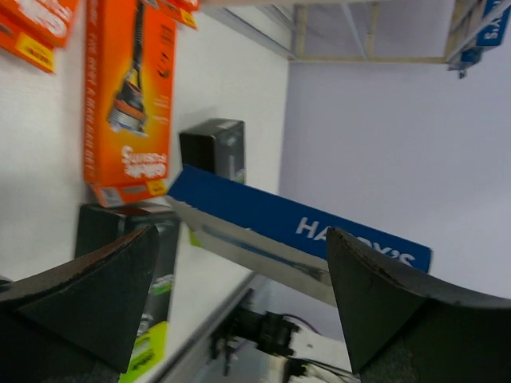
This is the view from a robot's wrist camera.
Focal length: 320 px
I want to add a text label beside the orange pack at pixel (130, 48) on its side away from the gripper. Should it go to the right or left of the orange pack at pixel (130, 48)? -> Left.
In the camera's view, which way would the blue-and-white pack at pixel (272, 234) need to slide to line up with the orange pack at pixel (130, 48): right or left? -> Left.
